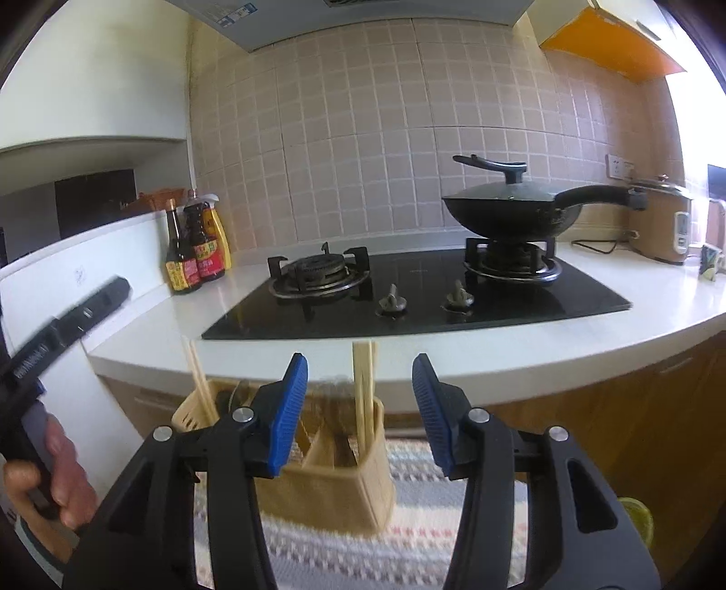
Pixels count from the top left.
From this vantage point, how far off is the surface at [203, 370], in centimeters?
Approximately 32.5 cm.
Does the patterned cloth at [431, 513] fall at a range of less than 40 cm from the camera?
Yes
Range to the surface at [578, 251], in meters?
Roughly 0.617 m.
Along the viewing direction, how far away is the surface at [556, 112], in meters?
The surface at [556, 112] sits about 0.591 m away.
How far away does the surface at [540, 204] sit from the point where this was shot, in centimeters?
About 36.0 cm.
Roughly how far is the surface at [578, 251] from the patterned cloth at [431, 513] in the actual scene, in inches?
I get 30.2 in.
